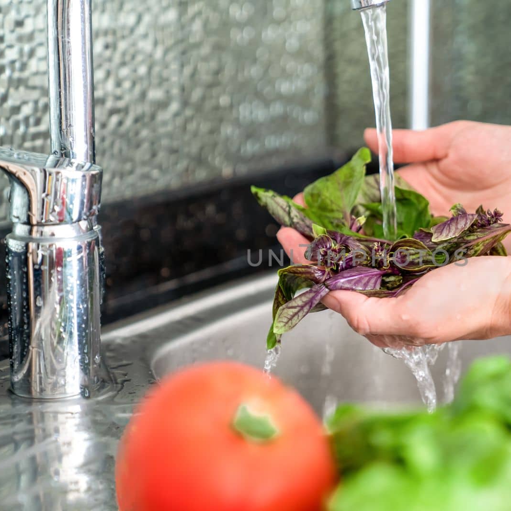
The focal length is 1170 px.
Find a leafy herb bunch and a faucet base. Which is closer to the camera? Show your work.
Leafy herb bunch: pixel (367, 242), depth: about 79.8 cm
Faucet base: pixel (55, 311), depth: about 71.5 cm
Depths: 71.5 < 79.8
Closer to the camera: faucet base
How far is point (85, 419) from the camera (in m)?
0.720
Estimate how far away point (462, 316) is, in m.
0.746
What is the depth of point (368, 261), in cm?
78.9
